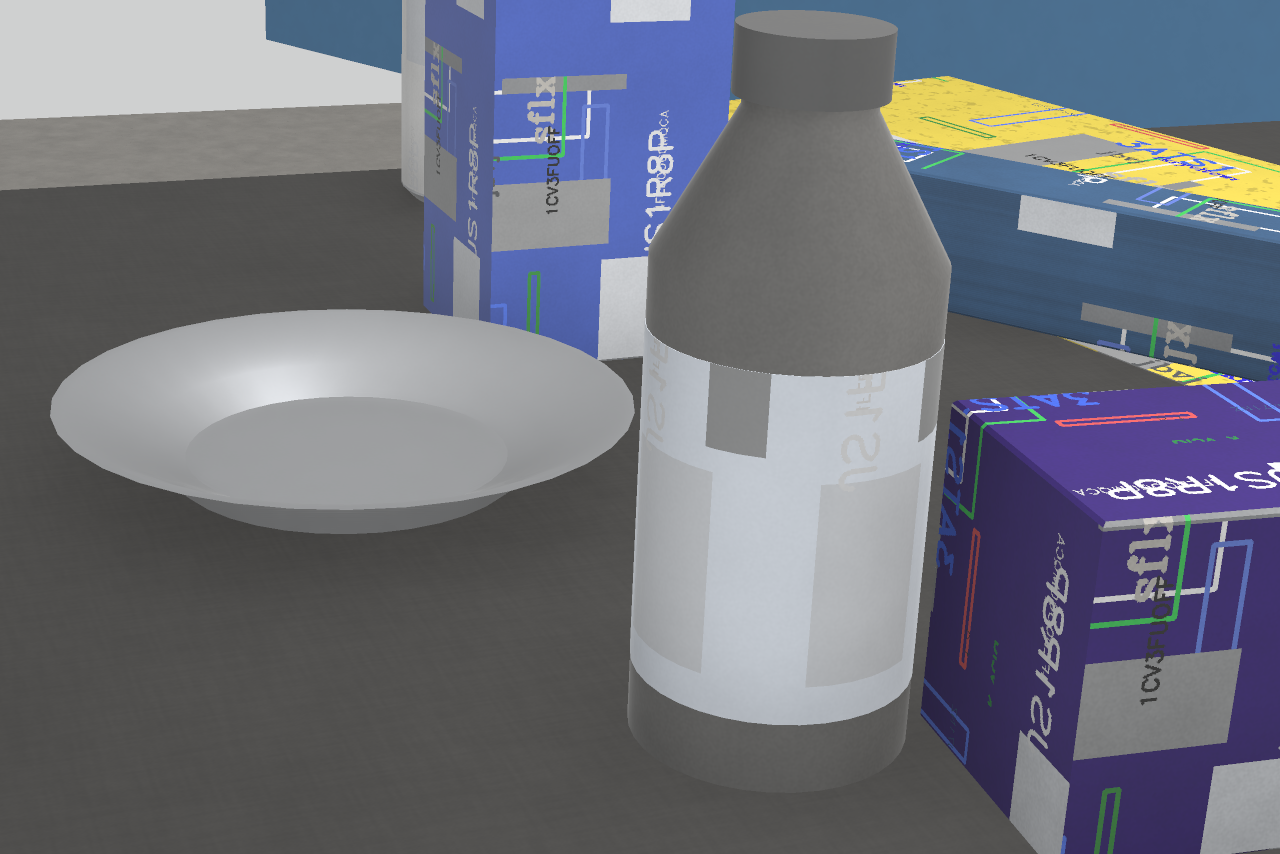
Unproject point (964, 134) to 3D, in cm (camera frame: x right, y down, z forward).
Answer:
(14.9, -13.4, 96.9)

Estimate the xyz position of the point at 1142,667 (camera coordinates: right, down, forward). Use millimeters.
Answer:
(89, 43, 377)

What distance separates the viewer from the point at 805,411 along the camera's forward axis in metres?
0.385

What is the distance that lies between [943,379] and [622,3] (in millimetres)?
150

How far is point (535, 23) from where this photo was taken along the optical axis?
1.982 ft

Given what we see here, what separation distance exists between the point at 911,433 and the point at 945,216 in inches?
12.51

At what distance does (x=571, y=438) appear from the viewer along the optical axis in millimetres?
552

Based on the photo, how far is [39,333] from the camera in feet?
2.142

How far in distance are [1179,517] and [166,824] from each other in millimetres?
193

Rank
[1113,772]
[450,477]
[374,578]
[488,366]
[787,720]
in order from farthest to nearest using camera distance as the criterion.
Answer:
[488,366] > [450,477] > [374,578] > [787,720] > [1113,772]

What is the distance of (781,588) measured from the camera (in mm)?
398

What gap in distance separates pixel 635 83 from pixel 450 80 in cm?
6.0

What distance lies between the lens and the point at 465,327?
61.8 centimetres

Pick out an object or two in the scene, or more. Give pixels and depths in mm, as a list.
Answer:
- plate (342,416): 585 mm

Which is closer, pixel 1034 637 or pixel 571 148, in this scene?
pixel 1034 637

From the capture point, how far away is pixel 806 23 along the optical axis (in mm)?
390

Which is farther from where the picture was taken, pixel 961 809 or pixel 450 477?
pixel 450 477

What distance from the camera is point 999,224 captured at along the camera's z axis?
692 mm
